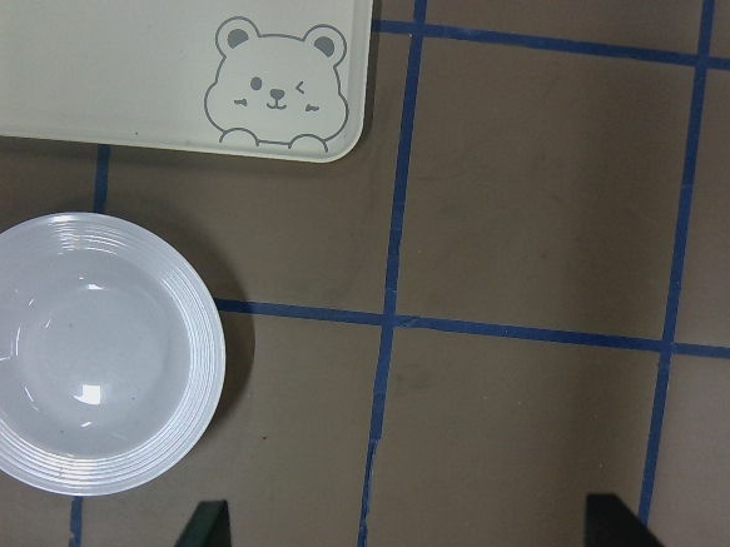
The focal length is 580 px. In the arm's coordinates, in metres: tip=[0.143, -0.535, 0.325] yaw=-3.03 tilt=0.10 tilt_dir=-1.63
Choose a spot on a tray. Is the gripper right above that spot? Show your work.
Tray: at (253, 78)
Spot straight below the gripper: (369, 364)
Error right in the picture ~ -0.090 m
Error up in the picture ~ 0.238 m
Picture right, in the arm's axes = (cos(yaw), sin(yaw)) = (cos(-3.03), sin(-3.03)) = (-0.994, -0.111)
Picture up, in the arm's axes = (-sin(yaw), cos(yaw)) = (0.111, -0.994)
Move = error right * picture right + error up * picture up = -0.090 * (-0.994, -0.111) + 0.238 * (0.111, -0.994) = (0.116, -0.227) m
Target = tip + move = (0.143, -0.535) + (0.116, -0.227) = (0.259, -0.762) m
Distance to move = sqrt(0.116**2 + (-0.227)**2) = 0.255 m
Lined up (within 0.02 m)? 0.255 >= 0.02, so no
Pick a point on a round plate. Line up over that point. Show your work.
Round plate: at (92, 338)
Spot straight below the gripper: (369, 364)
Error right in the picture ~ -0.229 m
Error up in the picture ~ 0.028 m
Picture right, in the arm's axes = (cos(yaw), sin(yaw)) = (cos(-3.03), sin(-3.03)) = (-0.994, -0.111)
Picture up, in the arm's axes = (-sin(yaw), cos(yaw)) = (0.111, -0.994)
Move = error right * picture right + error up * picture up = -0.229 * (-0.994, -0.111) + 0.028 * (0.111, -0.994) = (0.231, -0.002) m
Target = tip + move = (0.143, -0.535) + (0.231, -0.002) = (0.374, -0.537) m
Distance to move = sqrt(0.231**2 + (-0.002)**2) = 0.231 m
Lined up to begin with (within 0.02 m)? 0.231 >= 0.02, so no
